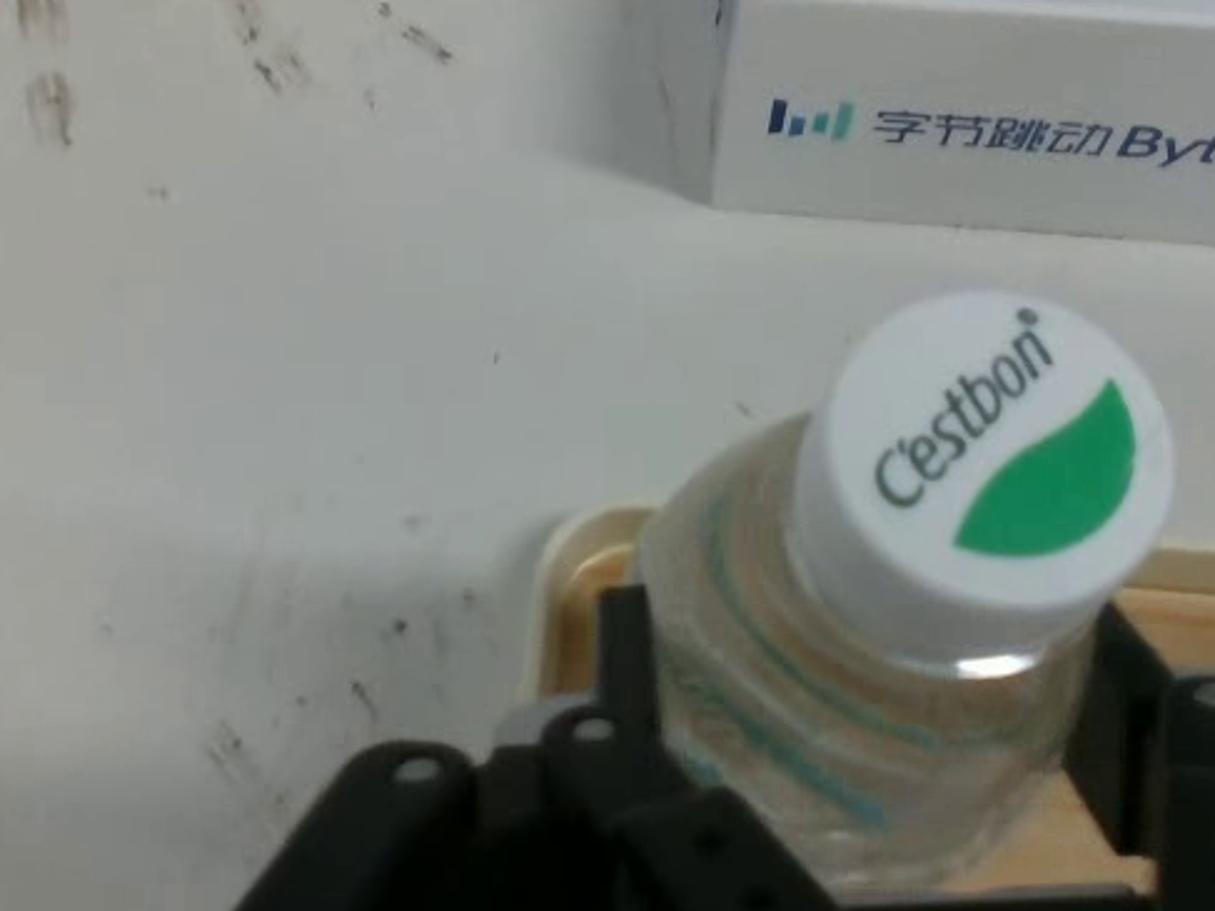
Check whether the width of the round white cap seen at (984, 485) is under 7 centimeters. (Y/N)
Y.
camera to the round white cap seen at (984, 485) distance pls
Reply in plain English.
The picture puts the round white cap seen at (984, 485) at a depth of 14.0 centimeters.
